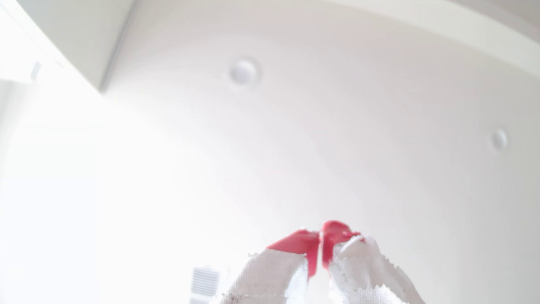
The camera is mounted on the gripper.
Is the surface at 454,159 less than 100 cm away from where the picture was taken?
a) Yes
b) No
b
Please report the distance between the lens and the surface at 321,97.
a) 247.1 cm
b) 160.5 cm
b
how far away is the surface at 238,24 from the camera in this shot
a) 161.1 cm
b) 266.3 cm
a
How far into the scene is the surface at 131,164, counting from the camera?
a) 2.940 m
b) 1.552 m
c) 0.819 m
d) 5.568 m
b
